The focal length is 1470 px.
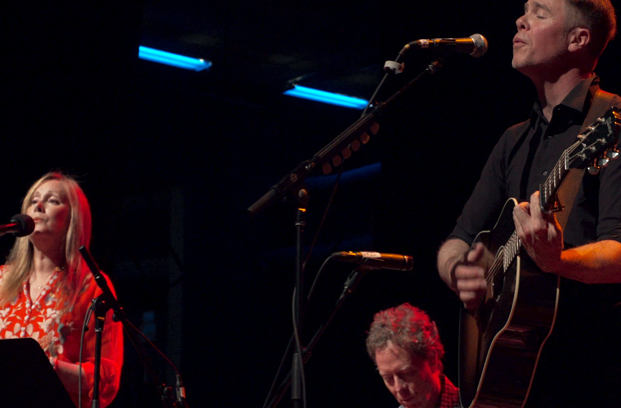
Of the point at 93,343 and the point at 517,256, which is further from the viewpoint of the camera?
the point at 93,343

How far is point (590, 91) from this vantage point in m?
4.15

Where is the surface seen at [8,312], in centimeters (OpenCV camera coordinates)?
(-126, 45, 615)

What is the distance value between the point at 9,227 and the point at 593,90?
8.33ft

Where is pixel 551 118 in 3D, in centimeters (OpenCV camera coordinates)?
(69, -24, 422)

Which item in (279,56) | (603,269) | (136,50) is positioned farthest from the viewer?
(279,56)

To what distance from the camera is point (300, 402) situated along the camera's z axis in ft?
14.3

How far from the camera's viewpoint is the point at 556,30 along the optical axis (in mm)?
4260

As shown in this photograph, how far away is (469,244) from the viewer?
194 inches

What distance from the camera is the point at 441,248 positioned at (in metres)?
4.88

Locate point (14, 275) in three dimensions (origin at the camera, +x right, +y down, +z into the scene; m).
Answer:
(-1.28, 0.31, 6.36)

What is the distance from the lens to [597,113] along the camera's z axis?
4.01 meters

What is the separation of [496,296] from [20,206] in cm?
486

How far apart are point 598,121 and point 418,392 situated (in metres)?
2.82

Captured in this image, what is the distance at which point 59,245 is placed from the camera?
255 inches

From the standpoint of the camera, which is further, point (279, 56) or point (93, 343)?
point (279, 56)

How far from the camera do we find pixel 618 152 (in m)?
3.42

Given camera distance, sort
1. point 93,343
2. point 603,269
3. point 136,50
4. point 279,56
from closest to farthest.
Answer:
1. point 603,269
2. point 93,343
3. point 136,50
4. point 279,56

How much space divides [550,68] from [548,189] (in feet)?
3.06

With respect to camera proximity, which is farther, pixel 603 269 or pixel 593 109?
pixel 593 109

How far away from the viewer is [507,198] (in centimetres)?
470

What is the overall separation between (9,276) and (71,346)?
61cm

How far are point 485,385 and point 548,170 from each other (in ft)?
2.05
